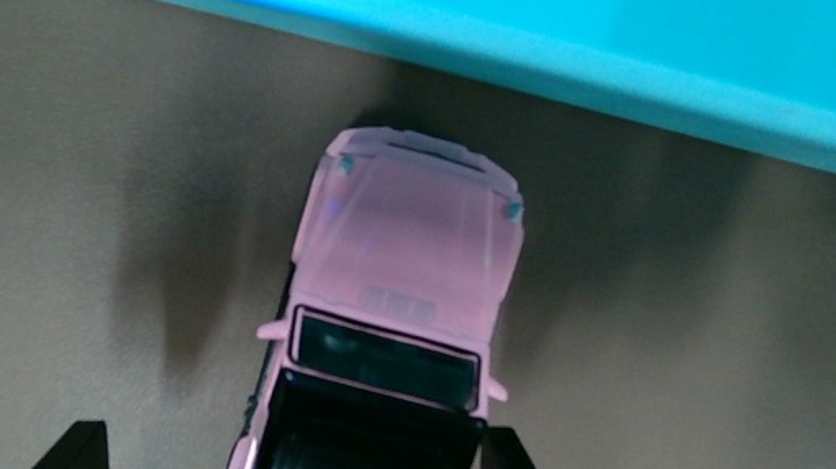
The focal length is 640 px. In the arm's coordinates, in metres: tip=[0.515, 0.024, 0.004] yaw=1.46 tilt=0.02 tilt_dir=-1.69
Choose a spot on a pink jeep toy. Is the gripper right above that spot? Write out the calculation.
Pink jeep toy: pixel (349, 459)
Going straight down, the gripper lands at: (299, 438)
Offset right in the picture ≈ 0.013 m
Offset up in the picture ≈ 0.015 m (measured parallel to the ground, though from here the point appears below the landing spot)
Picture right, in the arm's axes = (cos(yaw), sin(yaw)) = (cos(1.46), sin(1.46)) = (0.111, 0.994)
Picture up, in the arm's axes = (-sin(yaw), cos(yaw)) = (-0.994, 0.111)
Move = offset right * picture right + offset up * picture up = 0.013 * (0.111, 0.994) + 0.015 * (-0.994, 0.111) = (-0.013, 0.015) m
Target = tip + move = (0.515, 0.024) + (-0.013, 0.015) = (0.502, 0.039) m
Length of the move = sqrt((-0.013)^2 + 0.015^2) = 0.01985 m
Lined up (within 0.02 m)? 0.01985 < 0.02, so yes
